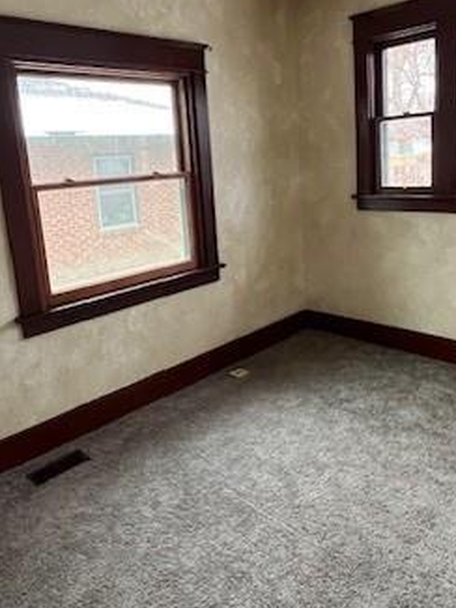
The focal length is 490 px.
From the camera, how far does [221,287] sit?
11.1 ft

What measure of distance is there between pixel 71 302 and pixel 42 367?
0.36 metres

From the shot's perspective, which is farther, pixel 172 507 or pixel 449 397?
pixel 449 397

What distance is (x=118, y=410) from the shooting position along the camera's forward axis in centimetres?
293

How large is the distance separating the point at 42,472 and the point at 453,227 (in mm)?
2721

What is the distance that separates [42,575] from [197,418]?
3.75ft

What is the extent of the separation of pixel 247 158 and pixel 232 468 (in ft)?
6.71

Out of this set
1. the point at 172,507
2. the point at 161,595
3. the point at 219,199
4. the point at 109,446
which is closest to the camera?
the point at 161,595

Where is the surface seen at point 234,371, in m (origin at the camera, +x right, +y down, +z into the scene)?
(0.05, 0.44, 3.44)

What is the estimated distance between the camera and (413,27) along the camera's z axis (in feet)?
9.27

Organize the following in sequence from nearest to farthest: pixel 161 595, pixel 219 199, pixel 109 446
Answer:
pixel 161 595 < pixel 109 446 < pixel 219 199

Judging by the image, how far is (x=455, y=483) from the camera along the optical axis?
2.18 metres

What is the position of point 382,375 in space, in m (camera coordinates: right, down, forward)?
(1.00, 0.43, 3.19)

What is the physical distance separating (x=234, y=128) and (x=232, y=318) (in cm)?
134

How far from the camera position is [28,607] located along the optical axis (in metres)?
1.78

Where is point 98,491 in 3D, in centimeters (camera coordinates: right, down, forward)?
(-59, 83, 234)

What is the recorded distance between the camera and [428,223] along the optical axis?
10.2 feet

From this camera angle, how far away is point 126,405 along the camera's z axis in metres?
2.96

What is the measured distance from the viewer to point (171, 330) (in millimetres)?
3116

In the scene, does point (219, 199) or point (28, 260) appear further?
point (219, 199)

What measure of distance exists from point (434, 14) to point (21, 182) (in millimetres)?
2550

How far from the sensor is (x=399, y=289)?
340 cm

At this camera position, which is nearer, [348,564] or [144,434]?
[348,564]
